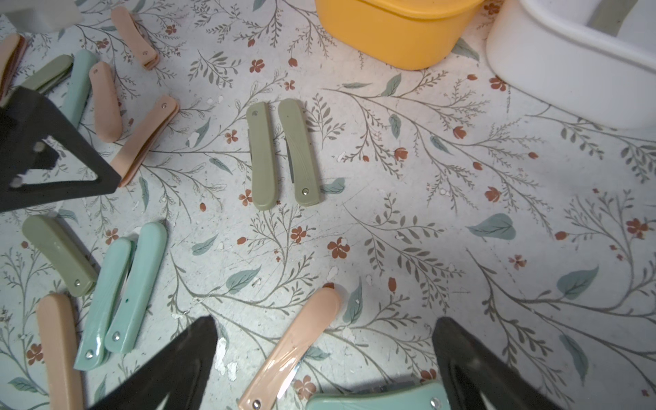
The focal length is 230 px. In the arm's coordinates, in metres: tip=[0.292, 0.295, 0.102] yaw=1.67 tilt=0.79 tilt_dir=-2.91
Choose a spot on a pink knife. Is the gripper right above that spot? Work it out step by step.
Pink knife: at (295, 347)
Where the gripper would land: (340, 309)
Gap right in the image ~ -0.034 m
Gap up in the image ~ -0.025 m
Image right, in the arm's axes = (cos(yaw), sin(yaw)) = (cos(1.67), sin(1.67)) = (-0.099, 0.995)
Image up, in the arm's axes = (-sin(yaw), cos(yaw)) = (-0.995, -0.099)
Move = gap right * image right + gap up * image up = -0.034 * (-0.099, 0.995) + (-0.025) * (-0.995, -0.099) = (0.028, -0.031) m
Goal = tip + move = (0.292, 0.295) + (0.028, -0.031) = (0.320, 0.264) m
Distance to move = sqrt(0.028**2 + (-0.031)**2) = 0.042 m
Lined up (within 0.02 m)? 0.042 >= 0.02, so no
